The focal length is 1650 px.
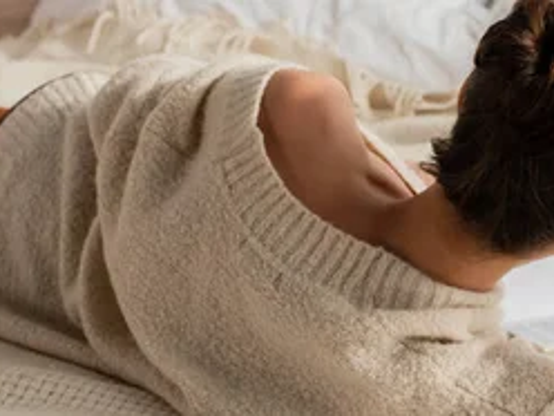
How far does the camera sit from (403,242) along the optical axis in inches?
42.1

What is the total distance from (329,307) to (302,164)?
12 cm

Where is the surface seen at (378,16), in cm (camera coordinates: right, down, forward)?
(13, -25, 218)

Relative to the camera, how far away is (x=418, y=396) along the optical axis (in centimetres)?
105

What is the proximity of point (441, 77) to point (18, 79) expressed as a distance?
0.53 meters

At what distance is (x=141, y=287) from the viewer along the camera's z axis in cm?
118

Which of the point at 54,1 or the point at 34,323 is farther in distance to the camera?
the point at 54,1

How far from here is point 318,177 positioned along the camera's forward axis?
1.12 meters

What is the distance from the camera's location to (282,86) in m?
1.16

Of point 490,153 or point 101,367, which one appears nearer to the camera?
point 490,153

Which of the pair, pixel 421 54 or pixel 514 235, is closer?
pixel 514 235

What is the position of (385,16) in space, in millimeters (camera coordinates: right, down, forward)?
(143, -252, 2179)

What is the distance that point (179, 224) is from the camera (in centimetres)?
114

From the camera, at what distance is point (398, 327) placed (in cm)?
104

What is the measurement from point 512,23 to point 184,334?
369 mm

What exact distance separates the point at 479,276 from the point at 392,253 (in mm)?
59

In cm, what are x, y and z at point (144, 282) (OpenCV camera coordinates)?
(-9, 5, 117)

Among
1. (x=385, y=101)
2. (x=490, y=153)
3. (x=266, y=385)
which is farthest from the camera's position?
(x=385, y=101)

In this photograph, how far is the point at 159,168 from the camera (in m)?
1.18

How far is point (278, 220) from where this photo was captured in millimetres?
1083

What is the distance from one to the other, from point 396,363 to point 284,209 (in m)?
0.12

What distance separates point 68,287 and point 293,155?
269 millimetres

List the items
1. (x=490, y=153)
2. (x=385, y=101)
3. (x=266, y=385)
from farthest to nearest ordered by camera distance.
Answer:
(x=385, y=101) > (x=266, y=385) > (x=490, y=153)
